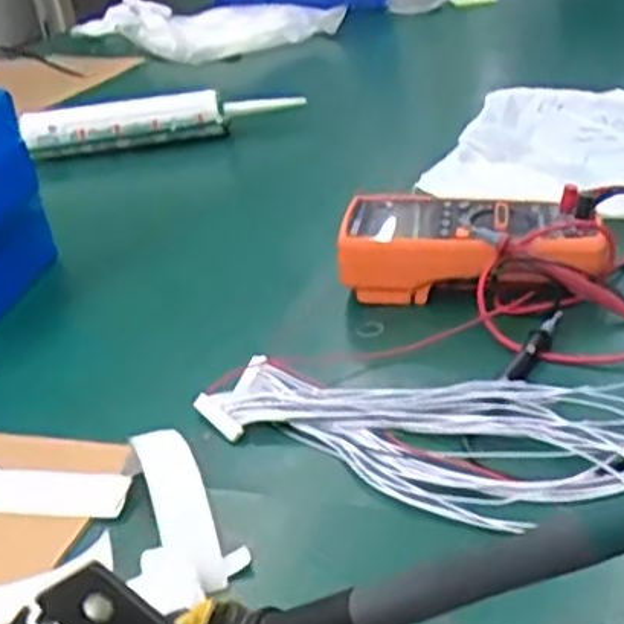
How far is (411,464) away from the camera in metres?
0.48

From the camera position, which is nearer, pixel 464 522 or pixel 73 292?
pixel 464 522

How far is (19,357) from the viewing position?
656 mm

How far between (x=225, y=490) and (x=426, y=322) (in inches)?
7.99

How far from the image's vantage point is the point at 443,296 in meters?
0.64

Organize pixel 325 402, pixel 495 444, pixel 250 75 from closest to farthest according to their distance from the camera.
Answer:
pixel 495 444 < pixel 325 402 < pixel 250 75

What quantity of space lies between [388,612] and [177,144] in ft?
2.60

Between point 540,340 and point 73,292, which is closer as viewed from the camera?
point 540,340

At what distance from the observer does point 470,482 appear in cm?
45.8

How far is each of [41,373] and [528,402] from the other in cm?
33.7

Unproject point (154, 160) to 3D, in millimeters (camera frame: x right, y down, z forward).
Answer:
(-160, -154, 973)

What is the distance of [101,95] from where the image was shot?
4.353 feet

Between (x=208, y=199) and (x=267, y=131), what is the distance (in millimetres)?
108

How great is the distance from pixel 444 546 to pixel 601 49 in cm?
98.6

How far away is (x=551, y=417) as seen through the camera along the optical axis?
48.7 cm

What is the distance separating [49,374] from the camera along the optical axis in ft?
2.11

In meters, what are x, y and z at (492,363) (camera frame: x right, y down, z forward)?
(0.113, 0.033, 0.569)

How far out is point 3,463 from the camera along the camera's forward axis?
52.7cm

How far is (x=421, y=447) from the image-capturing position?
0.49 m

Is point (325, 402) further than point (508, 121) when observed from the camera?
No

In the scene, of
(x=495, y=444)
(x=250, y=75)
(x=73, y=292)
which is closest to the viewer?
(x=495, y=444)

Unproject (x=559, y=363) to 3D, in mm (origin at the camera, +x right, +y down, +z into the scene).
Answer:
(150, 32, 547)

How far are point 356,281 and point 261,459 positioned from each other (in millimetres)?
174
